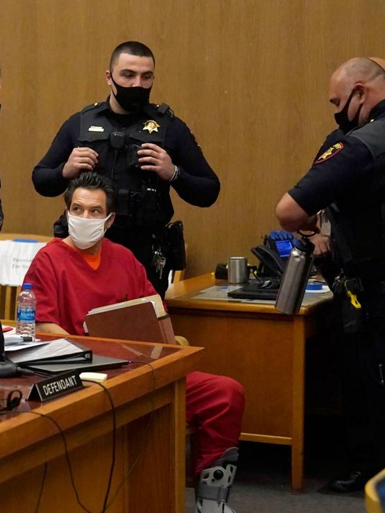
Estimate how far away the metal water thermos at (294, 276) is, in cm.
409.0
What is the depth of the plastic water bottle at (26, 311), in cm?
317.6
